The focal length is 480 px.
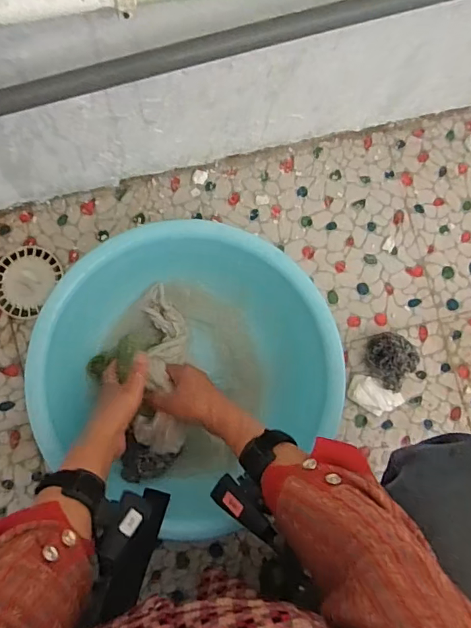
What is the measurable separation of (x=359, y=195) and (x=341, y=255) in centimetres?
9.6

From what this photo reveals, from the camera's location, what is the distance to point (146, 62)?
1.313ft

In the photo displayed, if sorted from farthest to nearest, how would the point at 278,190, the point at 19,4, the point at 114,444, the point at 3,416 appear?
the point at 278,190
the point at 3,416
the point at 114,444
the point at 19,4

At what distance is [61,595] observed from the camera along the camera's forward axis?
33.2 cm

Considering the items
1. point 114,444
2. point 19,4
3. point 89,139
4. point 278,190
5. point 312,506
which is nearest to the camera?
point 19,4

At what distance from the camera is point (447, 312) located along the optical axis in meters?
0.72

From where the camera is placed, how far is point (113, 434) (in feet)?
1.58

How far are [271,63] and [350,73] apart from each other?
0.391ft

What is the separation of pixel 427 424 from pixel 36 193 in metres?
0.64

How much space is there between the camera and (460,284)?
2.388ft

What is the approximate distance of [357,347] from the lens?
0.69m

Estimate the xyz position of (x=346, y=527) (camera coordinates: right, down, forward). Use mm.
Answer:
(82, 159, 354)

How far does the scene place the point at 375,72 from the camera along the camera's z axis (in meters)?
0.59

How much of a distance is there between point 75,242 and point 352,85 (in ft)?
1.36

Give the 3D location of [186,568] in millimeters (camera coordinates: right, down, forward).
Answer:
(-67, 345, 628)

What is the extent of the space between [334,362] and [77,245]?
38.3 cm

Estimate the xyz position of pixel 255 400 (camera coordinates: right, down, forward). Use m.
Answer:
(0.026, 0.118, 0.643)

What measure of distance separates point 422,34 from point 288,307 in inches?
13.06

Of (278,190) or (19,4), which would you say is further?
(278,190)

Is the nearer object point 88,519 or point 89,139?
point 88,519

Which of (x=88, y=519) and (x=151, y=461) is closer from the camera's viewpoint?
(x=88, y=519)

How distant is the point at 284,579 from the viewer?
546mm

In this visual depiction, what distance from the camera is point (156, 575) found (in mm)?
616
